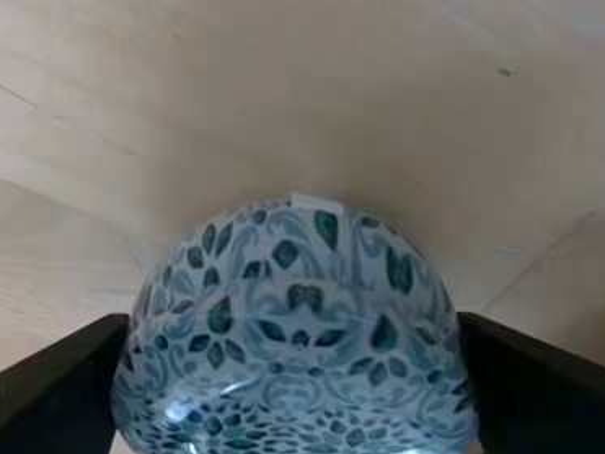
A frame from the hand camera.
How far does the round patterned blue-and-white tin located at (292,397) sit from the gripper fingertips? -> 2.9 cm.
